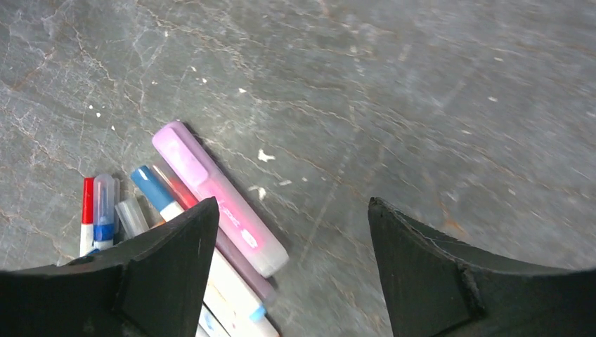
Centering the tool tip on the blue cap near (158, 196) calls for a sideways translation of 3 inches left.
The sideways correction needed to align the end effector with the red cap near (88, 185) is 5 inches left.
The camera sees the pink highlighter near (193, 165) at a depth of 8 inches.
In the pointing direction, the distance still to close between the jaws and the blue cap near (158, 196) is 1 inch.
